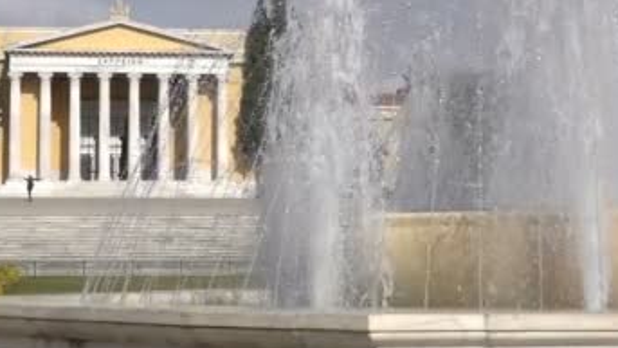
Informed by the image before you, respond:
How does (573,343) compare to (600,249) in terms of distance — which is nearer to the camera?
(573,343)

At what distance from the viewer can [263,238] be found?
11075 millimetres

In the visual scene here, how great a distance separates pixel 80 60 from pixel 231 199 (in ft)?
56.0

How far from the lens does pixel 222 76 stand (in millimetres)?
63433

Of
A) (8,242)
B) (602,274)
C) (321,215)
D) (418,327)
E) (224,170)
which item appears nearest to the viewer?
(418,327)

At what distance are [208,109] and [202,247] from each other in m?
36.1

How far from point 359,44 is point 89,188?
5645 cm

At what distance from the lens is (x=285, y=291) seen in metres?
10.2

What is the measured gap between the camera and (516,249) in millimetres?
7630

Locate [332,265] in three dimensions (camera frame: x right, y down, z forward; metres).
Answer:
(0.15, 0.60, 10.09)

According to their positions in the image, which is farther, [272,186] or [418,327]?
[272,186]

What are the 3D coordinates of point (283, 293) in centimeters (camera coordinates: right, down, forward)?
(-17, 78, 1013)

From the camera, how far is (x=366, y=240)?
362 inches

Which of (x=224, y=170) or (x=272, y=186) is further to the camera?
(x=224, y=170)

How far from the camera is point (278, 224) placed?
10997 mm

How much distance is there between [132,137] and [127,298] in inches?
2426

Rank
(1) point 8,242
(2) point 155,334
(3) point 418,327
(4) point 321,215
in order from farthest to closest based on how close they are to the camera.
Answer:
(1) point 8,242 → (4) point 321,215 → (2) point 155,334 → (3) point 418,327

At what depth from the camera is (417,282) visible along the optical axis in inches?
319

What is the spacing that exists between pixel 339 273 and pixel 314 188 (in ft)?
5.26

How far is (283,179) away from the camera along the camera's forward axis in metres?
11.6

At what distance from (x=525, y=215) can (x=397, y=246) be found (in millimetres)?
772

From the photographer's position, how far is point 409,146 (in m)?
13.3

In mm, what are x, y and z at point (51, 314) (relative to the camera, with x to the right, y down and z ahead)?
(-1036, 565, 6183)
